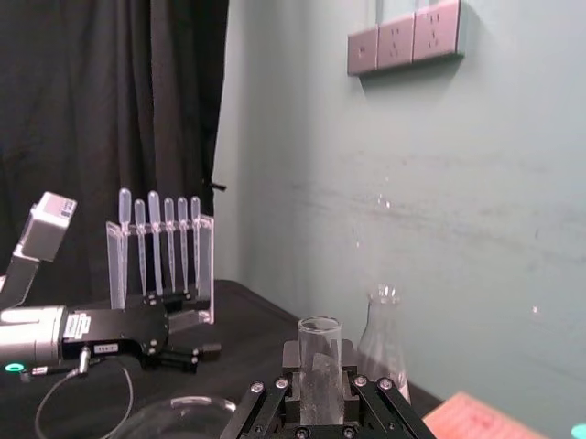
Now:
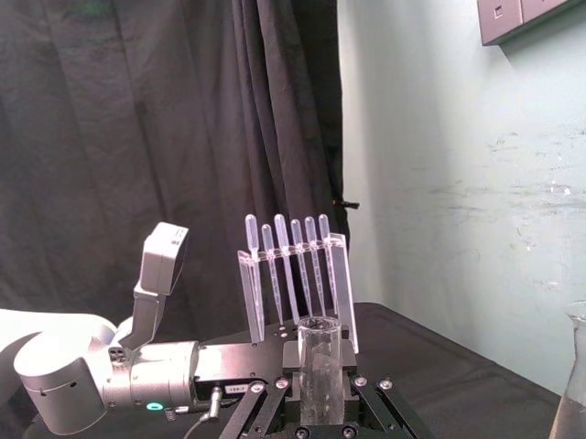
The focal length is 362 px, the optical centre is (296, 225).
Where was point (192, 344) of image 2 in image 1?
[61, 308]
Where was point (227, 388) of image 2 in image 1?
[96, 347]
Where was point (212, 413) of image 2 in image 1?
[81, 370]
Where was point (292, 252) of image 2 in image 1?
[162, 229]
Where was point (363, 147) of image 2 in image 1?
[237, 133]
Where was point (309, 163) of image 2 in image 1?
[184, 141]
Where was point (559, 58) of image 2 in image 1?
[397, 102]
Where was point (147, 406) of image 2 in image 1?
[6, 367]
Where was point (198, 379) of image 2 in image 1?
[66, 340]
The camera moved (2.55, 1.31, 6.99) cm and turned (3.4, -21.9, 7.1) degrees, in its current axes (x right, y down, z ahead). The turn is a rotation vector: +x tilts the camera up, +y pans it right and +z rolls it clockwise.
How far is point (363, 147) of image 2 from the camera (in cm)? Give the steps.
Same point in image 1: (237, 133)
Lens distortion: small
Corrected for the turn = (237, 133) rotated by (-3.4, 21.9, -7.1) degrees = (367, 155)
Shift in y = 155 - 147 = 8 px, too small to triangulate
Estimated depth ≈ 127.8 cm
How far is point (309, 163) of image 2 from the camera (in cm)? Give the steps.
Same point in image 1: (184, 141)
Lens distortion: small
Corrected for the turn = (184, 141) rotated by (-3.4, 21.9, -7.1) degrees = (318, 172)
Shift in x = 318 - 309 = 9 px, too small to triangulate
Estimated depth ≈ 95.4 cm
